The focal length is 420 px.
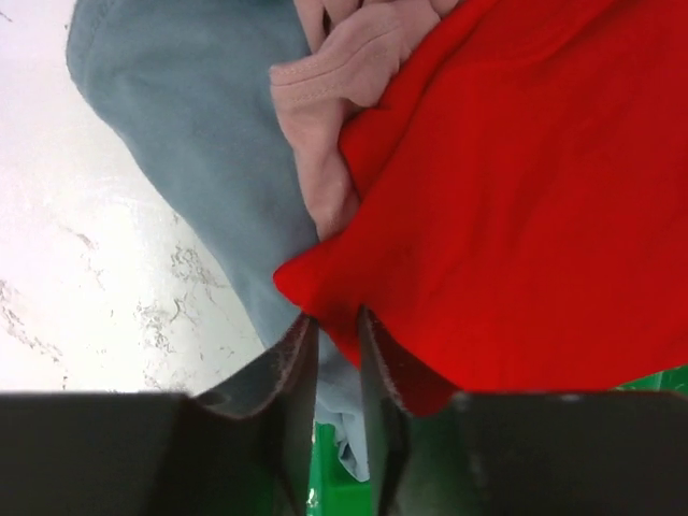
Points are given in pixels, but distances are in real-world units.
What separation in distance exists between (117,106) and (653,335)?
9.85 inches

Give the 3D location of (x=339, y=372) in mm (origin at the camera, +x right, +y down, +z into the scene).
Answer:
(-1, 44, 163)

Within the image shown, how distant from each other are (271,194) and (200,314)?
124 millimetres

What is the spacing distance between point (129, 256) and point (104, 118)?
0.331 feet

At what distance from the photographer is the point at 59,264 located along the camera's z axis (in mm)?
224

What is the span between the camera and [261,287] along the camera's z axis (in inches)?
5.93

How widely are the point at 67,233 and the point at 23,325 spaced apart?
0.197 feet

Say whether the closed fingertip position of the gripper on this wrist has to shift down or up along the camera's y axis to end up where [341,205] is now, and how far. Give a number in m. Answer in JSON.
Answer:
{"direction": "up", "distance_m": 0.039}

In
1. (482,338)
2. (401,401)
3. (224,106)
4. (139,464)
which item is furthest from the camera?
(482,338)

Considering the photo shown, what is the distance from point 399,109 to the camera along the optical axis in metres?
0.14

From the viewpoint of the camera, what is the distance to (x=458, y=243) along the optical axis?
0.16m

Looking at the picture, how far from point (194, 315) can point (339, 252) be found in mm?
132

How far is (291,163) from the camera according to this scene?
140 mm

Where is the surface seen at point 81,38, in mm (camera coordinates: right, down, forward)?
(-79, -67, 126)

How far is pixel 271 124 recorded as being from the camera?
136 mm

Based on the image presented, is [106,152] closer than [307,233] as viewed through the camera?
No

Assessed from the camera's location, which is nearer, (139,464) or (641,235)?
(139,464)

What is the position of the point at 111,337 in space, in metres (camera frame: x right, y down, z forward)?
(-0.131, 0.044, 0.236)

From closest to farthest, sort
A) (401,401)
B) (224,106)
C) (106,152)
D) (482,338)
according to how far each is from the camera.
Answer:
(401,401)
(224,106)
(482,338)
(106,152)

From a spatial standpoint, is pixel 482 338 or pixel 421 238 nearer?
pixel 421 238

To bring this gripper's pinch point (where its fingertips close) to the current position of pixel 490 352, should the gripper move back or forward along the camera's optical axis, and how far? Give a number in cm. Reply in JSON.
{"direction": "forward", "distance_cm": 3.7}

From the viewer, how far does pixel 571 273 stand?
0.617 ft

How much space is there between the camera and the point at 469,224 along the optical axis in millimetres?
161

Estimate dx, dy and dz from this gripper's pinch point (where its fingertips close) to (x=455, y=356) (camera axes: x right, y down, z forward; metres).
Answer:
(0.050, 0.021, 0.030)

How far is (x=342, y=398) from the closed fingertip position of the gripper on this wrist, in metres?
0.04

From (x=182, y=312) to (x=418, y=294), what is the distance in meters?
0.14

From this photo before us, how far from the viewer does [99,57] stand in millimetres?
131
